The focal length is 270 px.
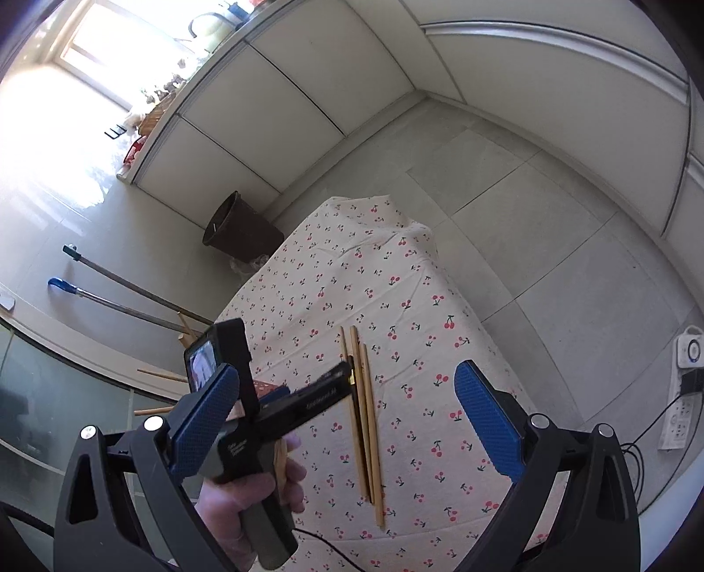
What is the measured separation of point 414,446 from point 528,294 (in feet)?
1.339

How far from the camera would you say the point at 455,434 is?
236mm

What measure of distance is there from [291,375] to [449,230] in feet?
1.733

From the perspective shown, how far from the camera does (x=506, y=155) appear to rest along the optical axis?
0.633 meters

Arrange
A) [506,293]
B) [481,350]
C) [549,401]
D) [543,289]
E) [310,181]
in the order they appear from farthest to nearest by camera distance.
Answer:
[310,181] > [506,293] > [543,289] > [549,401] > [481,350]

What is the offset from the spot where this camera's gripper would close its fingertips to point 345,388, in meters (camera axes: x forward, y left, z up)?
(0.087, 0.003, -0.045)

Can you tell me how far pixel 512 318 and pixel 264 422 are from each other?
1.661 feet

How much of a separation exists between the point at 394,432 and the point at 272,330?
0.298m

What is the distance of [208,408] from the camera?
84 mm

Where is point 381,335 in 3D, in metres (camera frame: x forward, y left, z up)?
(0.351, -0.044, -0.058)

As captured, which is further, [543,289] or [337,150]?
[337,150]

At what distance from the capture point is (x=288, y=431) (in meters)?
0.180

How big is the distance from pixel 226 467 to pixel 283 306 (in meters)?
0.376

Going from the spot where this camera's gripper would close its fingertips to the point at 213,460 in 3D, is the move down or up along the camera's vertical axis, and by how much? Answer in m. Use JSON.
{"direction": "down", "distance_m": 0.076}

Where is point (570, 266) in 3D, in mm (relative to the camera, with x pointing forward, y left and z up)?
(428, -471, 50)

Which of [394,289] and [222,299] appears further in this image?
[222,299]

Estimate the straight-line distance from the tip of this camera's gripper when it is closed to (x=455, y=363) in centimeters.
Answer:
19.0

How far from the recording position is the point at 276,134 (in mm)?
994

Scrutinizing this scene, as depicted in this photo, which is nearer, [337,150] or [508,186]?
[508,186]

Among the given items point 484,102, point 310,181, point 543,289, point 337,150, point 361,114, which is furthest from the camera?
point 310,181

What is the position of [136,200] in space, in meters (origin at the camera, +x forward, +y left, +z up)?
(0.902, 0.954, 0.409)

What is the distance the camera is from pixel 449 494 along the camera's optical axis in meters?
0.206

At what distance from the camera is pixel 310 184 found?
4.031ft

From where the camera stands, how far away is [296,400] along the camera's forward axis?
0.625 feet

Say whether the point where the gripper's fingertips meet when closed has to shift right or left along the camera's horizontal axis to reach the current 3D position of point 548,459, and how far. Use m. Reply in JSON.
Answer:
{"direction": "right", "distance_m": 0.054}

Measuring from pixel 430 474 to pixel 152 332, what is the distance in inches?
34.22

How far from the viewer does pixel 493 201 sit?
615 millimetres
